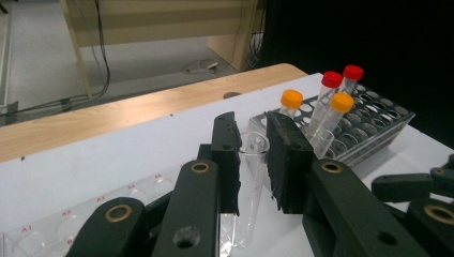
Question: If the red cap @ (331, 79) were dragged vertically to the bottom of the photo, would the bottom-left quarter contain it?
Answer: no

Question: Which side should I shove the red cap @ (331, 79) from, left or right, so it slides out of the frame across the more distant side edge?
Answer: right

